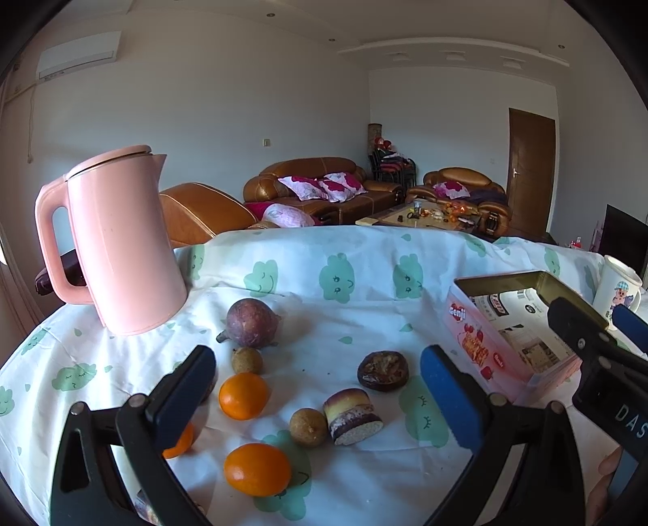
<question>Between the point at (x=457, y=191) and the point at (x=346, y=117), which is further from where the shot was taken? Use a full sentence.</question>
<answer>Of the point at (x=346, y=117) and the point at (x=457, y=191), the camera is farther from the point at (x=346, y=117).</answer>
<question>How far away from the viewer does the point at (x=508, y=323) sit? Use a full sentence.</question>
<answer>The depth at the point at (x=508, y=323) is 0.23 m.</answer>
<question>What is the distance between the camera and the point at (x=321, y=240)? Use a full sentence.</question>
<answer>The estimated depth of the point at (x=321, y=240) from the camera is 0.32 m.</answer>
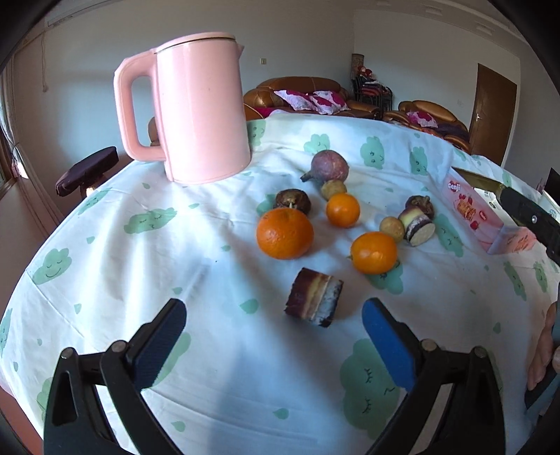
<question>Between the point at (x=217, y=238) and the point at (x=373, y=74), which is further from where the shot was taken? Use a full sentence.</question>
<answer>Of the point at (x=373, y=74) and the point at (x=217, y=238), the camera is farther from the point at (x=373, y=74).</answer>
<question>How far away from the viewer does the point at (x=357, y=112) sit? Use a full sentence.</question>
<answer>The depth at the point at (x=357, y=112) is 2.56 m.</answer>
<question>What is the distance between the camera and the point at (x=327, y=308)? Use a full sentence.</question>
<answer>The estimated depth of the point at (x=327, y=308) from the camera is 0.12 m.</answer>
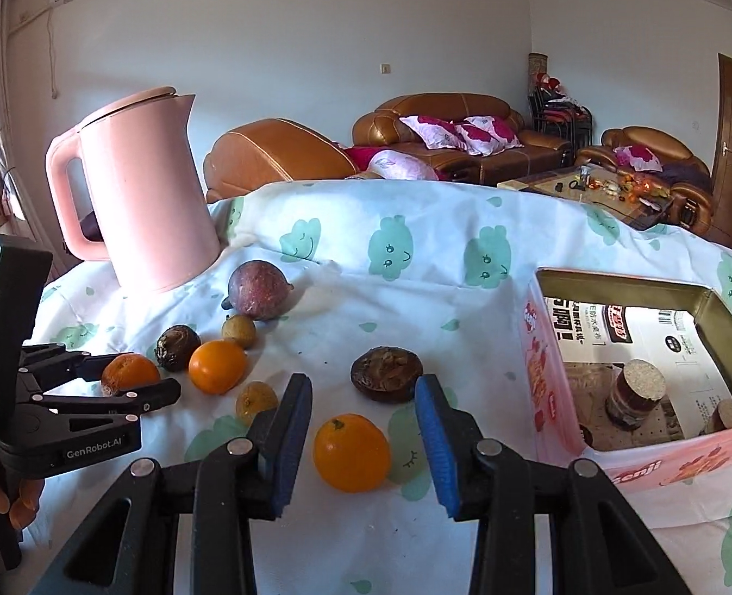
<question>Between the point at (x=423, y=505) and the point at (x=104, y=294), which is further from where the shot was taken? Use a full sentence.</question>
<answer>Of the point at (x=104, y=294) and the point at (x=423, y=505), the camera is farther from the point at (x=104, y=294).</answer>
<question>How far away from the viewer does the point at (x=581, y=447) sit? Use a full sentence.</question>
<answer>The depth at the point at (x=581, y=447) is 0.11 m.</answer>
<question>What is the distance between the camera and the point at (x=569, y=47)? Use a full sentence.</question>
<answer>The estimated depth of the point at (x=569, y=47) from the camera is 2.71 m.</answer>
